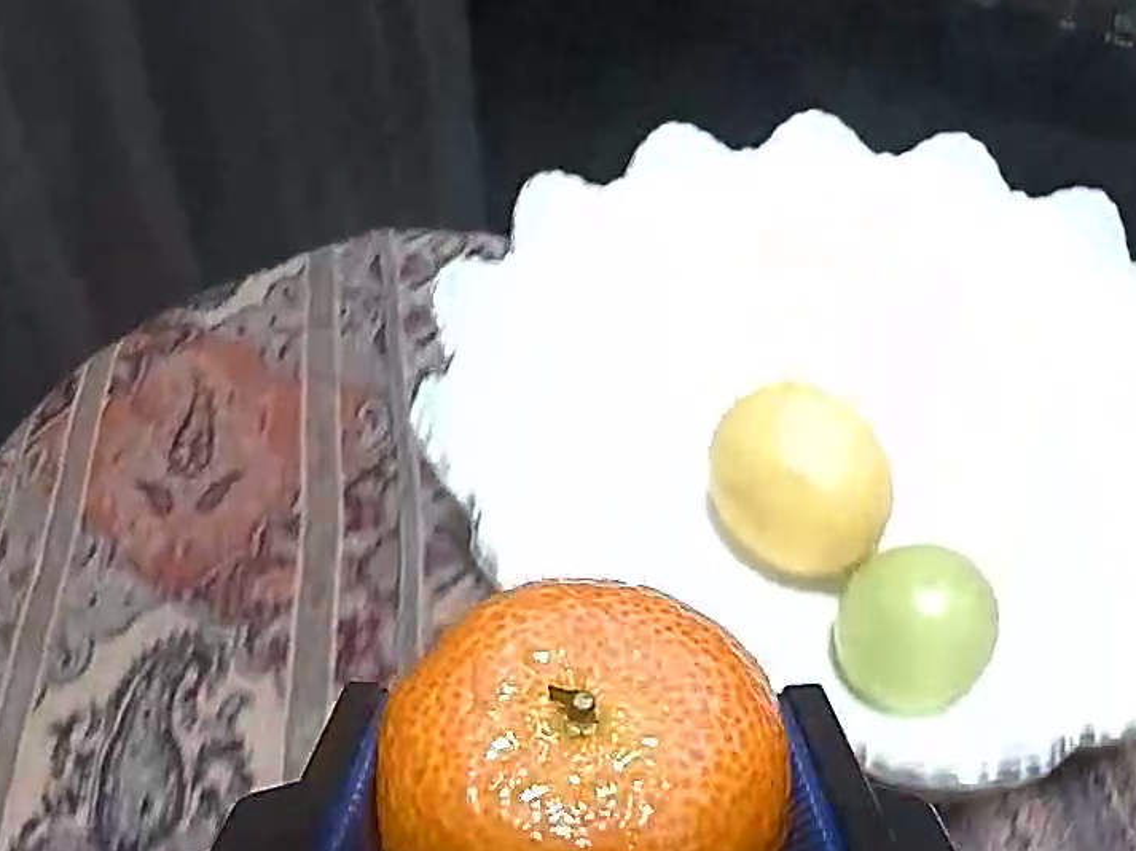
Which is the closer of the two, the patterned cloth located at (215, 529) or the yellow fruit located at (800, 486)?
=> yellow fruit
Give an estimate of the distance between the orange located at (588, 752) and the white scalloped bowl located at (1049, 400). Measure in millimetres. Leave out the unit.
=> 313
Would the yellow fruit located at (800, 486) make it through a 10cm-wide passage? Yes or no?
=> Yes.
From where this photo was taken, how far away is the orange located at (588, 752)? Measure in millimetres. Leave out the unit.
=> 90
